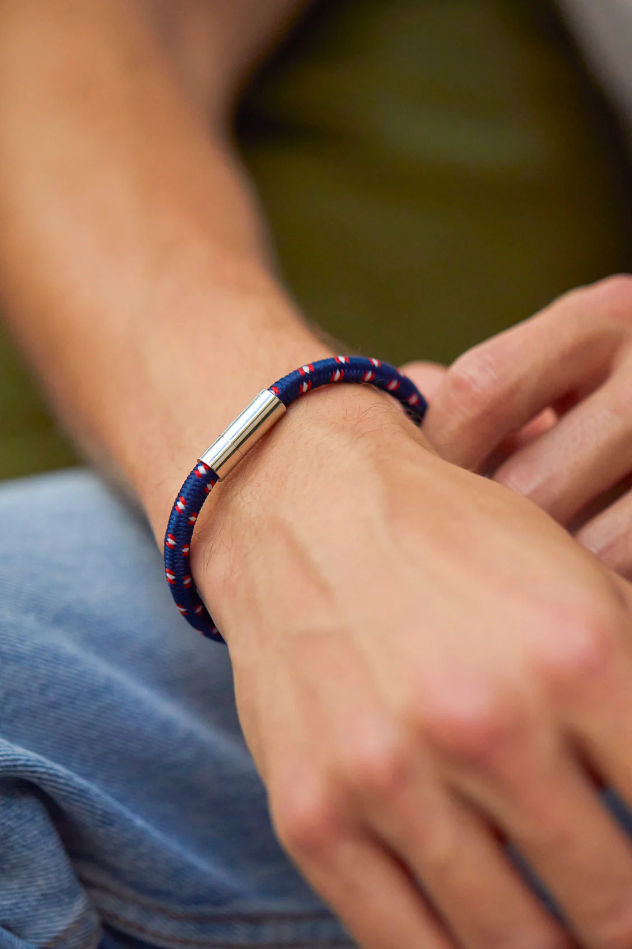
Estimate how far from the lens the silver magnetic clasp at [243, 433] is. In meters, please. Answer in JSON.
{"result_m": 0.196}
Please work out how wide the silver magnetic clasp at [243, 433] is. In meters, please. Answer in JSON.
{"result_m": 0.007}
